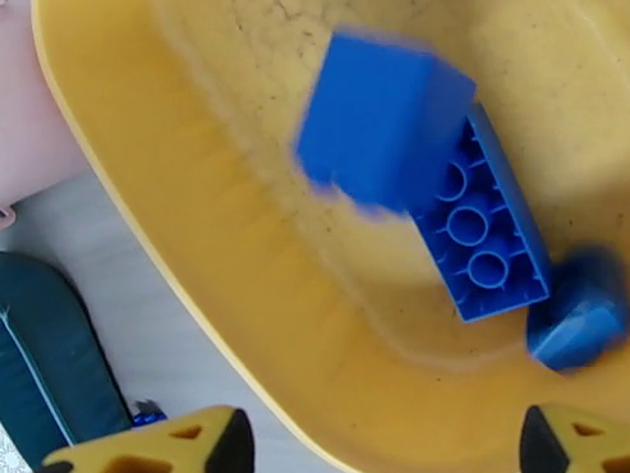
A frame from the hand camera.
Q1. When the gripper slides sideways to push the small blue lego near column 584, row 317, which side of the gripper trails, right or left, from the camera's view?
A1. left

Q2. If this photo were mirrored horizontally, on which side of the gripper would the small blue lego near column 584, row 317 appear, left or right?
A2. left

